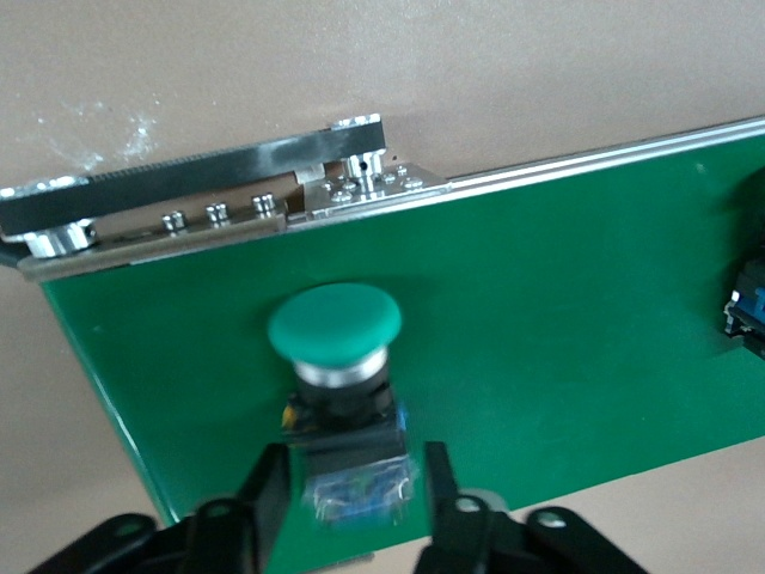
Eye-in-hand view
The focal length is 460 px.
Along the viewing direction, how far away is the green-capped button located at column 330, row 325?
1: 15cm
2: 31cm
3: 21cm
1

Can the hand, opened 4cm, get around the green-capped button located at column 330, row 325?
1: No
2: Yes
2

I need the length of the green-capped button located at column 330, row 325.
1: 4cm
2: 8cm
1

